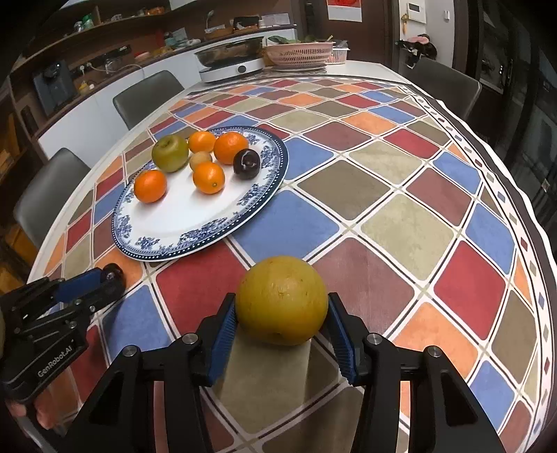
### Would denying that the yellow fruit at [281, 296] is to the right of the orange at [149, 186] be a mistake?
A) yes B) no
A

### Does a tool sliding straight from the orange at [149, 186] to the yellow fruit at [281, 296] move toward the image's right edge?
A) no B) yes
B

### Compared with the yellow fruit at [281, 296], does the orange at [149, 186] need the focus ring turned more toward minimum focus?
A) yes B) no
B

